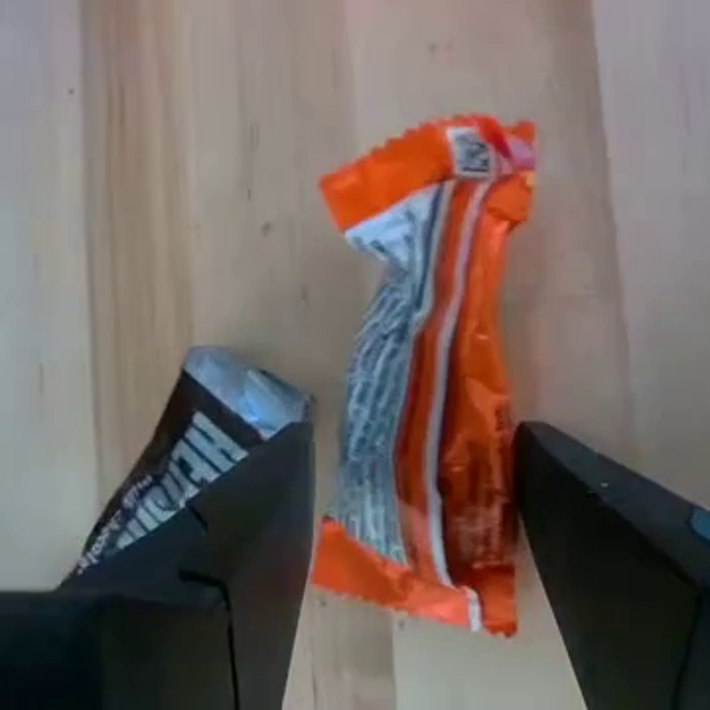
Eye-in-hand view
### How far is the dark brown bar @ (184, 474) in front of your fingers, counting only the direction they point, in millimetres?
15 millimetres

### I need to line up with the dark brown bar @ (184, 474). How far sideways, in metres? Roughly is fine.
left 0.05 metres

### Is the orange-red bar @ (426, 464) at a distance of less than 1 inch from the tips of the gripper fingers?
yes

